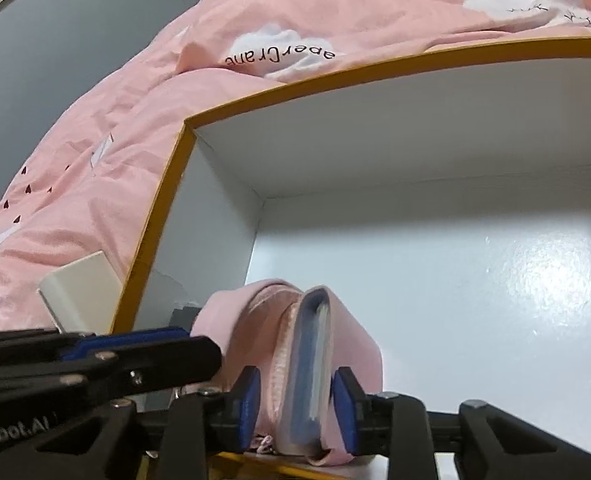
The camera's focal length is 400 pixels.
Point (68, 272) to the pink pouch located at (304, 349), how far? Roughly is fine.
From point (68, 272) to the pink pouch located at (304, 349) it is 19 centimetres.

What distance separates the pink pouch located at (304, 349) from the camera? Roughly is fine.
The camera depth at the pink pouch located at (304, 349) is 15 centimetres.

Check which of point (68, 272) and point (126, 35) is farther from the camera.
Out of point (68, 272) and point (126, 35), the one further from the camera is point (126, 35).

